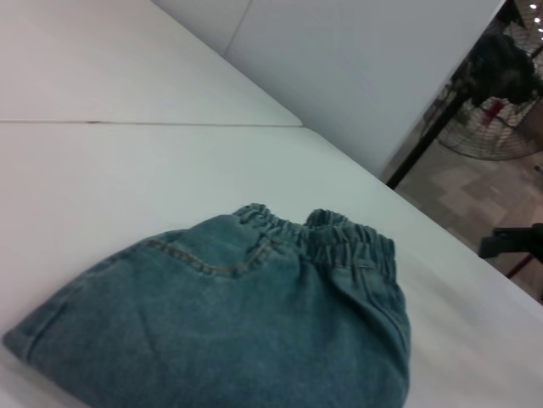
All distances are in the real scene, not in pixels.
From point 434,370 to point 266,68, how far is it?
0.660 meters

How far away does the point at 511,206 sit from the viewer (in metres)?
4.747

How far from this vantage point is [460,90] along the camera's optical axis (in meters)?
1.608

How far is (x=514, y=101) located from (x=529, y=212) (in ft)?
13.088

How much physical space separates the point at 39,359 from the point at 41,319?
22mm

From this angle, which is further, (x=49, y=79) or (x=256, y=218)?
(x=49, y=79)

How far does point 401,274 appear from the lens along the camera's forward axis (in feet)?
1.914

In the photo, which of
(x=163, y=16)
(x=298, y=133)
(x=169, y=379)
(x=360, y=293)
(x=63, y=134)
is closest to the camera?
(x=169, y=379)

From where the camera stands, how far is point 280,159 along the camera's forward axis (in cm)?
69.0

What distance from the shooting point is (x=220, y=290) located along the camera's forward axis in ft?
1.076

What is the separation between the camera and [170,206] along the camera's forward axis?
1.474 feet

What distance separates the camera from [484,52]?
1.519 metres

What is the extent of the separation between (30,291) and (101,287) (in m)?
0.044

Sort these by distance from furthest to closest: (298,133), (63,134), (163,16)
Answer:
(163,16) > (298,133) > (63,134)

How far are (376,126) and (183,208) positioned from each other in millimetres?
519

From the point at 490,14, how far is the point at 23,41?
639 millimetres

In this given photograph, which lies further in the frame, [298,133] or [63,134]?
[298,133]

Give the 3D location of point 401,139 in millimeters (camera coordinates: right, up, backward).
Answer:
(228, 113, -871)

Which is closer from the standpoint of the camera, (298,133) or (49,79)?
(49,79)

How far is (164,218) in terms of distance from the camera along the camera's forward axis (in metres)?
0.428

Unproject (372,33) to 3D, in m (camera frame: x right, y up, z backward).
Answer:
(0.174, 0.285, -0.855)

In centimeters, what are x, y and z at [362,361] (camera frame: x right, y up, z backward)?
(5.9, -9.4, -31.5)

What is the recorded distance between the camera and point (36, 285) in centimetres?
30.2
